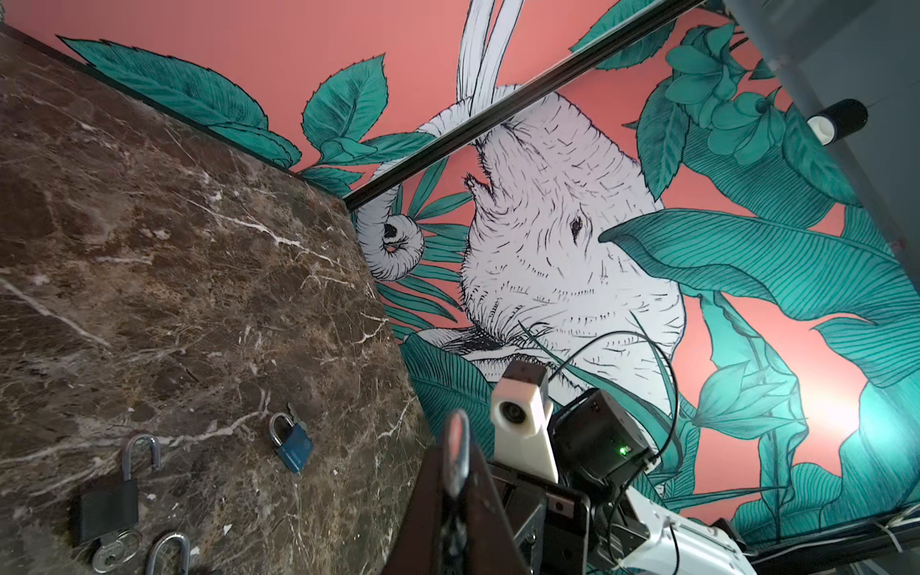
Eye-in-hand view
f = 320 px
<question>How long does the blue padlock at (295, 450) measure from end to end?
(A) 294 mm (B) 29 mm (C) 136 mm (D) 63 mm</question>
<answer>D</answer>
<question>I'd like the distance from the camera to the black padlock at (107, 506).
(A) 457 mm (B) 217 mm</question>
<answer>B</answer>
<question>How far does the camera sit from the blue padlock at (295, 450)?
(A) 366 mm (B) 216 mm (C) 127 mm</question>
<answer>A</answer>
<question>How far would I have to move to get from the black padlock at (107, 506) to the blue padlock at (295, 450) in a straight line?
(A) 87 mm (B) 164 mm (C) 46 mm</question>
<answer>B</answer>
